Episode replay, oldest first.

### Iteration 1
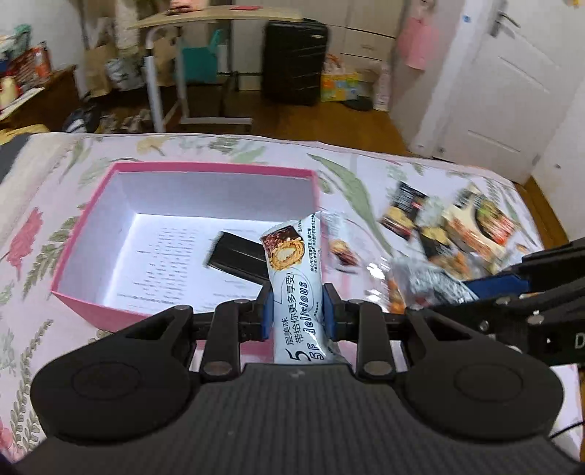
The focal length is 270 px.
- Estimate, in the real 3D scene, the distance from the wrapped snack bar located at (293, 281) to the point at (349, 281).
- The distance is about 248 millimetres.

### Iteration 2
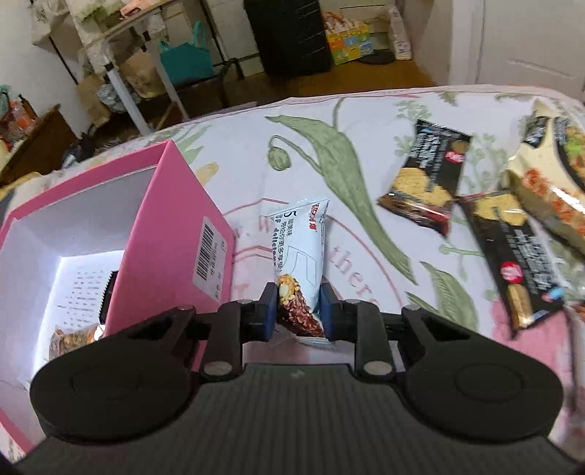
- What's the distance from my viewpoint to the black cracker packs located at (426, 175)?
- Around 204 millimetres.
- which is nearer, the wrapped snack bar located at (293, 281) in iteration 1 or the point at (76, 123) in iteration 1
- The wrapped snack bar located at (293, 281) in iteration 1 is closer to the camera.
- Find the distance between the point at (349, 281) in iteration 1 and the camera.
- Around 370 millimetres.

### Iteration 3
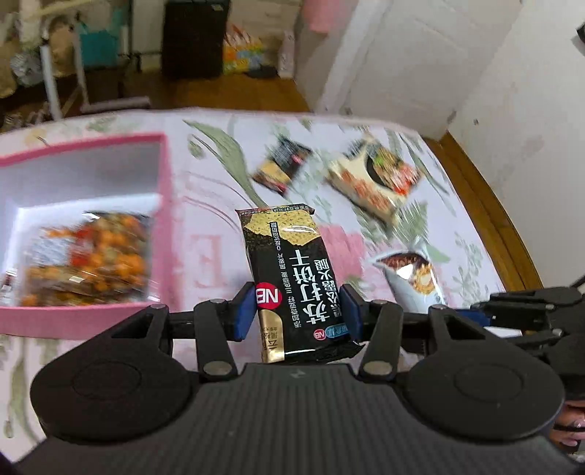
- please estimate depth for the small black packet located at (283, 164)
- Maybe 428 millimetres.
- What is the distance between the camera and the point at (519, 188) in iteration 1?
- The point at (519, 188) in iteration 1 sits about 1417 millimetres away.
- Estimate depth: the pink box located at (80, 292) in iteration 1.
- About 250 millimetres.

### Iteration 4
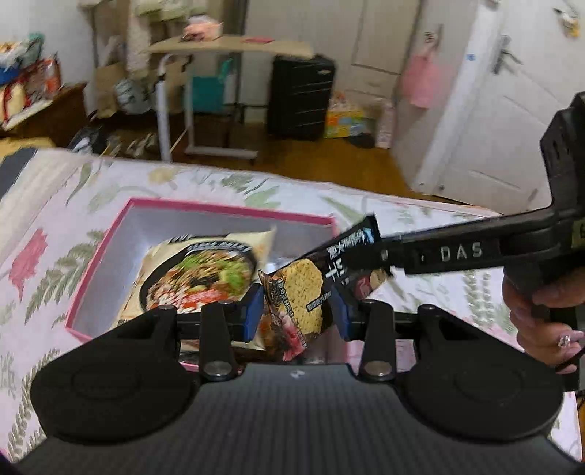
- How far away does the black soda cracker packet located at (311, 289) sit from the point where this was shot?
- Close to 153 millimetres.
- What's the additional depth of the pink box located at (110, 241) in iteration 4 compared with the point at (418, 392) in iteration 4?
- Looks like 236 millimetres.
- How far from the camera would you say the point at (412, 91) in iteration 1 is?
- I'd say 1331 millimetres.
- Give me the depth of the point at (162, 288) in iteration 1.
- Its depth is about 329 millimetres.
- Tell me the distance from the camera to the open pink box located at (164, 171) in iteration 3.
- Depth: 249 millimetres.
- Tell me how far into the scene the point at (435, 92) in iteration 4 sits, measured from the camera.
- Roughly 1193 millimetres from the viewpoint.
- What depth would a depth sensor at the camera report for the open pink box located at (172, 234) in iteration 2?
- Looks like 137 millimetres.
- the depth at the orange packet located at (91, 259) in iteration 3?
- That's 202 millimetres.
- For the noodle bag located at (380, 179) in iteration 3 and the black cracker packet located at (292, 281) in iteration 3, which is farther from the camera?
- The more distant is the noodle bag.
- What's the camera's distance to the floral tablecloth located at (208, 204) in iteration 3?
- That's 368 millimetres.
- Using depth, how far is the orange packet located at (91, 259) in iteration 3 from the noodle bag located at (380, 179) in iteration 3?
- It comes to 412 millimetres.
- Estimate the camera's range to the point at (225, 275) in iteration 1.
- It's roughly 355 millimetres from the lens.
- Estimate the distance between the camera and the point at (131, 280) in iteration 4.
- 343 millimetres.
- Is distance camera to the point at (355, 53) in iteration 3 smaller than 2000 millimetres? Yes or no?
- yes
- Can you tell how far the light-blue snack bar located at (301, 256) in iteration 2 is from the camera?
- Roughly 152 millimetres.
